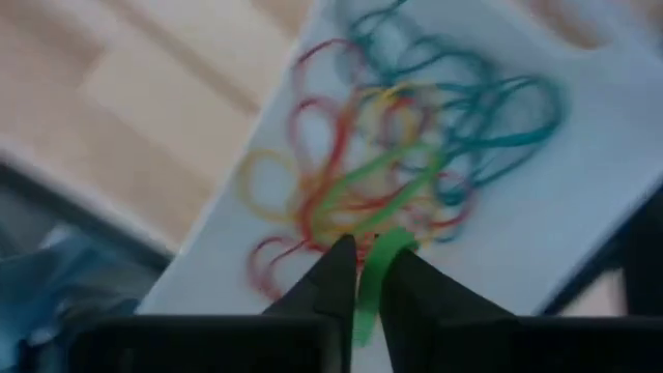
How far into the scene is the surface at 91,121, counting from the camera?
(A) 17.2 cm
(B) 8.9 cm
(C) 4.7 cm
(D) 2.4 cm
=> A
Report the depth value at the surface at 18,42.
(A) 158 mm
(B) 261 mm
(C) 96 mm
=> A
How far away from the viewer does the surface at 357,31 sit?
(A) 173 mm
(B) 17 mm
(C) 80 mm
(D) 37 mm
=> A
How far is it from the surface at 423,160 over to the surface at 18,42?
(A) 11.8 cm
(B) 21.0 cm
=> B
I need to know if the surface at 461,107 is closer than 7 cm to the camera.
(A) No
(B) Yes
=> A
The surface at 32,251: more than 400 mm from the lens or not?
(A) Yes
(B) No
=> B
